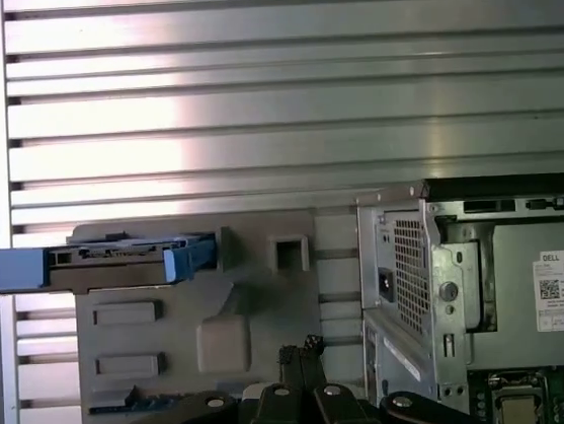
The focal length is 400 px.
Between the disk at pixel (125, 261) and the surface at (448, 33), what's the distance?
14in.

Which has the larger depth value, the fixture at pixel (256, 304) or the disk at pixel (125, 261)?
The fixture.

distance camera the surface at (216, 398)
4in.

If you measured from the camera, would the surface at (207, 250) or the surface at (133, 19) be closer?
The surface at (207, 250).

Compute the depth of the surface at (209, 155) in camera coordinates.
14in.

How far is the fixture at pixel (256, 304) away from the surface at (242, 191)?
4in.

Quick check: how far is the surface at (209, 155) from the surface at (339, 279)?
6in.

